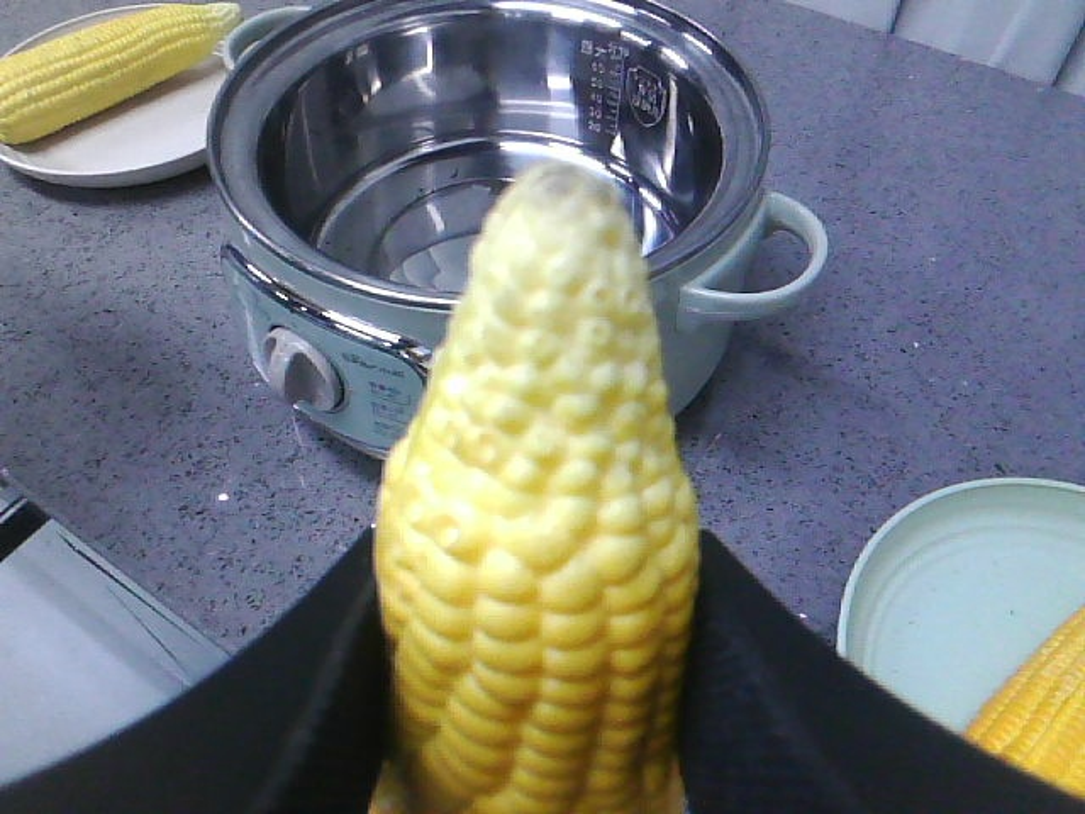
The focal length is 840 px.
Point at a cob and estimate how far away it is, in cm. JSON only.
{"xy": [1029, 724], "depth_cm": 28.5}
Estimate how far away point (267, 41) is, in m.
0.387
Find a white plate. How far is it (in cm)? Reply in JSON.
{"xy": [148, 139], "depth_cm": 54.4}
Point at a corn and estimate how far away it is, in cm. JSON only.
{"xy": [536, 509], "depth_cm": 8.7}
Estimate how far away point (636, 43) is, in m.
0.407
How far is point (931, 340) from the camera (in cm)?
44.7
